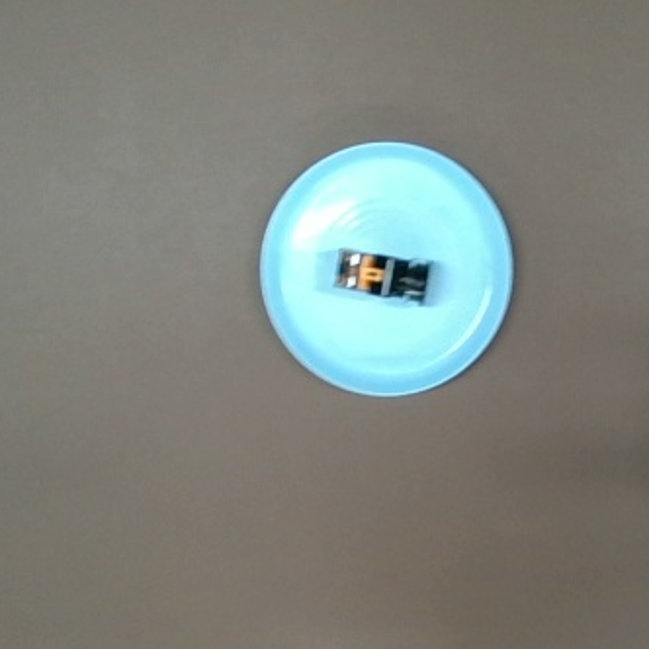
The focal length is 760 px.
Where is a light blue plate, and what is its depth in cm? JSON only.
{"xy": [395, 200], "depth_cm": 56.4}
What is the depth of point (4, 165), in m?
0.57
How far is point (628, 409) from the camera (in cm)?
59.7
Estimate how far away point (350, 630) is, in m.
0.65
